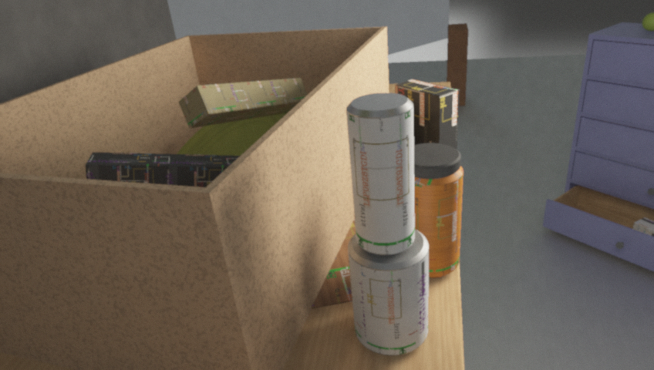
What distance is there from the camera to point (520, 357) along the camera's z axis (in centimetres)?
149.5

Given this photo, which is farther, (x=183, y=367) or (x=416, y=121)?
(x=416, y=121)

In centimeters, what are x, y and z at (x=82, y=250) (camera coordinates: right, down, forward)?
(-19.9, 5.3, 38.2)

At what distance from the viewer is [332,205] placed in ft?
1.881

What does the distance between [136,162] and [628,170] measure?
77.42 inches

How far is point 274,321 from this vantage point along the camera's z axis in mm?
429

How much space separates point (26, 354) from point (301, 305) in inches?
11.50

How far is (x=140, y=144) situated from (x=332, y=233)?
0.424 m

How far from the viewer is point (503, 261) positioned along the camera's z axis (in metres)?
1.923

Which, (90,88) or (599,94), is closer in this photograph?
(90,88)

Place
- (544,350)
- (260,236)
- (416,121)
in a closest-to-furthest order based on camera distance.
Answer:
(260,236) < (416,121) < (544,350)

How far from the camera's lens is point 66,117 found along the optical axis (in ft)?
2.194

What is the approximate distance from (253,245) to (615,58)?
6.233ft

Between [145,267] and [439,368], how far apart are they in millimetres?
276

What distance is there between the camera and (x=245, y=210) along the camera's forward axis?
362 mm

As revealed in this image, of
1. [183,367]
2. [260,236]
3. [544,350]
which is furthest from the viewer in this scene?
[544,350]

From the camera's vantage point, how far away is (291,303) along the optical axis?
0.464 metres

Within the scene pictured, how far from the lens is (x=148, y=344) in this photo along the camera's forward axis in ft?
1.366

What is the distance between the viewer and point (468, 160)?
278.0cm

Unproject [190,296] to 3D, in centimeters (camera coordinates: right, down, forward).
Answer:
(-10.6, 8.7, 36.8)

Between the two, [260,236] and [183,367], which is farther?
[183,367]

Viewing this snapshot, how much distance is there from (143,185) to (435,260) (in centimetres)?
32.9

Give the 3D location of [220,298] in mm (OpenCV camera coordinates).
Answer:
(-81, 86, 358)
